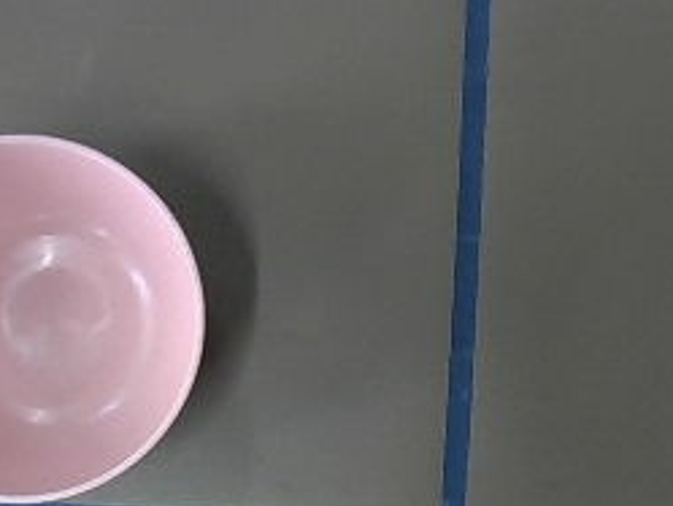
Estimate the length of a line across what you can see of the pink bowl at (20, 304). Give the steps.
True size ≈ 13.5 cm
Edges: (21, 136), (21, 501)
Size in the image = 501 − 136 = 365 px
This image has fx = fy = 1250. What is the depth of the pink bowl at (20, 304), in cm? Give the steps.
Depth = focal length × true size / size in the image = 1250 × 13.5 / 365 = 46.2 cm
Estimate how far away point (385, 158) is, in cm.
51.2
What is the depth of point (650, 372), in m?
0.510
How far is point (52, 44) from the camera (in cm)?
51.4
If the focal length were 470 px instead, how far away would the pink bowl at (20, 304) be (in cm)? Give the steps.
Depth = focal length × true size / size in the image = 470 × 13.5 / 365 = 17.4 cm
